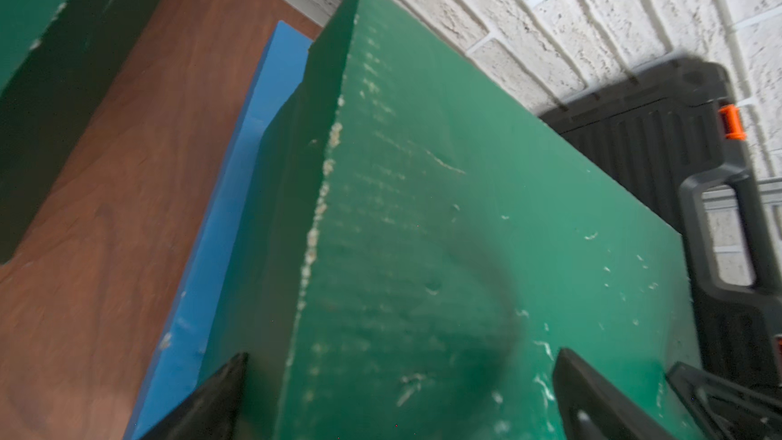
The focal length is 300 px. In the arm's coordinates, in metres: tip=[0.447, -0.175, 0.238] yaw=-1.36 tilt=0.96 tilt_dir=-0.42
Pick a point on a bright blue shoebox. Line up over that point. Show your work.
Bright blue shoebox: pixel (243, 171)
Where the gripper would land: (408, 356)
Error right in the image: about -0.034 m
Error up in the image: about 0.076 m
Image right, in the arm's axes = (cos(yaw), sin(yaw)) = (cos(-1.36), sin(-1.36)) = (0.209, -0.978)
Image up, in the arm's axes = (-sin(yaw), cos(yaw)) = (0.978, 0.209)
Move = error right * image right + error up * image up = -0.034 * (0.209, -0.978) + 0.076 * (0.978, 0.209) = (0.067, 0.049) m
Goal = tip + move = (0.447, -0.175) + (0.067, 0.049) = (0.514, -0.126) m
Length of the move = sqrt(0.067^2 + 0.049^2) = 0.083 m
Lined up already (within 0.02 m)? 0.083 >= 0.02, so no
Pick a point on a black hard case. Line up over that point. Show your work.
Black hard case: pixel (636, 144)
Where the gripper would land: (408, 356)
Error right in the image: about 0.381 m
Error up in the image: about 0.164 m
Image right, in the arm's axes = (cos(yaw), sin(yaw)) = (cos(-1.36), sin(-1.36)) = (0.209, -0.978)
Image up, in the arm's axes = (-sin(yaw), cos(yaw)) = (0.978, 0.209)
Move = error right * image right + error up * image up = 0.381 * (0.209, -0.978) + 0.164 * (0.978, 0.209) = (0.240, -0.338) m
Goal = tip + move = (0.447, -0.175) + (0.240, -0.338) = (0.687, -0.513) m
Length of the move = sqrt(0.240^2 + (-0.338)^2) = 0.415 m
Lined up already (within 0.02 m)? 0.415 >= 0.02, so no
